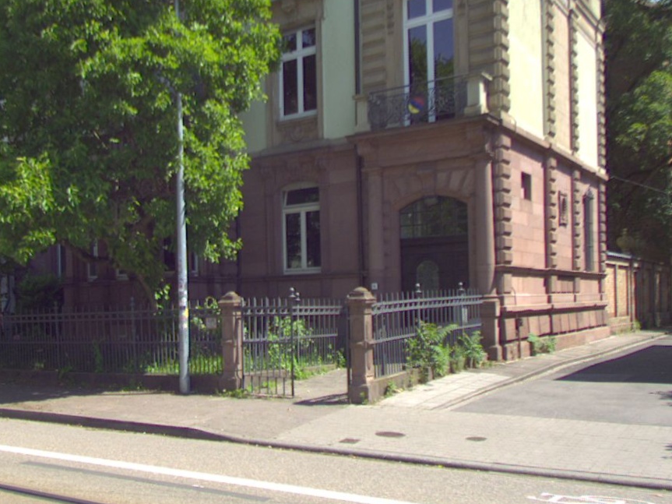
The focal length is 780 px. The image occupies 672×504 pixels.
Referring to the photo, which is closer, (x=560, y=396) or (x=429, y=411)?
(x=429, y=411)

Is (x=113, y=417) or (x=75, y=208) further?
(x=75, y=208)

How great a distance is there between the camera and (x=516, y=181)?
1830 cm

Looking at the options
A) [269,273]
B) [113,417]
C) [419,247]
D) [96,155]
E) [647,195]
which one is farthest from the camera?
[647,195]

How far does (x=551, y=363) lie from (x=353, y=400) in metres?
6.30

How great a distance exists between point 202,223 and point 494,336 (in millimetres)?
6453

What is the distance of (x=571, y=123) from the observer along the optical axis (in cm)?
2270

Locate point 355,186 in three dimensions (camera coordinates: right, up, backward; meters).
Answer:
(0.39, 1.47, -18.74)

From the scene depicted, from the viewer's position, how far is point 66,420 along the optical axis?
35.5 feet

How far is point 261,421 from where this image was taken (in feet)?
33.6

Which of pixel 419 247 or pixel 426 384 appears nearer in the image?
pixel 426 384

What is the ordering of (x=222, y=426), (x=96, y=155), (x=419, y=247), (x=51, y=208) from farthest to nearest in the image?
1. (x=419, y=247)
2. (x=96, y=155)
3. (x=51, y=208)
4. (x=222, y=426)

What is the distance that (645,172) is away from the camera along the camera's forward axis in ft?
123

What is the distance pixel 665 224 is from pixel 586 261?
45.9 feet

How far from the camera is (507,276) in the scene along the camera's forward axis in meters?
17.1

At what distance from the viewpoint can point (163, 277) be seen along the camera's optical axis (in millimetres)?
17091

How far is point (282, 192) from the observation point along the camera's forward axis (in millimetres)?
20194

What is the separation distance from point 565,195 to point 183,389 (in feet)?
41.6

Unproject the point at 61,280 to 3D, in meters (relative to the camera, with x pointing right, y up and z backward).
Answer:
(-7.56, -0.74, -20.55)

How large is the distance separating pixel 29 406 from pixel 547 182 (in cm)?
1365

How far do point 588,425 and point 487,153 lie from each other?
8561 millimetres

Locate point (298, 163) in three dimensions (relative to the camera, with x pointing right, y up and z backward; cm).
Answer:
(-97, 211, -1948)

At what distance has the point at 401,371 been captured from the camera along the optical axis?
1291 centimetres
